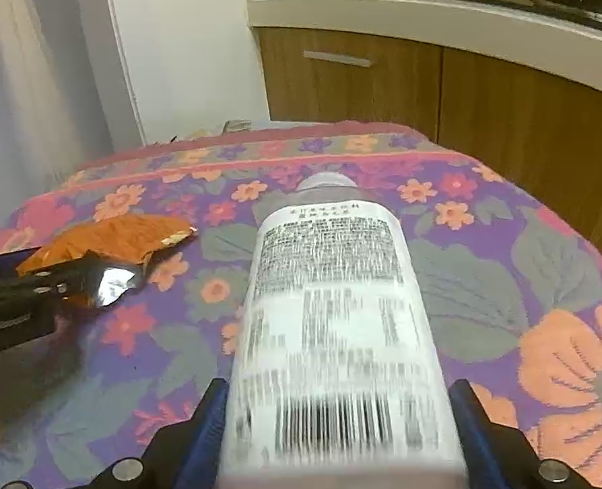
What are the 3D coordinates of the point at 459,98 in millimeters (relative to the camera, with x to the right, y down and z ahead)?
(185, -180, 452)

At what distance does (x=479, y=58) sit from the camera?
1.314 ft

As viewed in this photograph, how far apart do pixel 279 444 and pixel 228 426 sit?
0.016m

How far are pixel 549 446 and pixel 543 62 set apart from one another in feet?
1.186

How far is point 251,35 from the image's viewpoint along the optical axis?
0.704 m

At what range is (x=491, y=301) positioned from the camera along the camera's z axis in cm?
19.1

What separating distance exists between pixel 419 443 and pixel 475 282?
0.144 metres

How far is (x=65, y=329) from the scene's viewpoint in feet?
0.734

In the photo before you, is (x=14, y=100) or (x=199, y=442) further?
(x=14, y=100)

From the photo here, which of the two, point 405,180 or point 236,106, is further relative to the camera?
point 236,106

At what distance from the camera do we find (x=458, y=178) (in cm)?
28.2

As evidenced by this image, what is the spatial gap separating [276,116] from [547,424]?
757 millimetres

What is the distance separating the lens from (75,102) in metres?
0.845

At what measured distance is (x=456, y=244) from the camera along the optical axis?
0.229 metres

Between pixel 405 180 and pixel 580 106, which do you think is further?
pixel 580 106

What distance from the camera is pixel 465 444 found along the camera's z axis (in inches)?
3.16

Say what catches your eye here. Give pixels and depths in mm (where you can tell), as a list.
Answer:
- clear plastic bottle (339,349)
- wooden kitchen counter (547,107): 361 mm

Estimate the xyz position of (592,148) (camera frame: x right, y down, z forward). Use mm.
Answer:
(290, -107, 339)
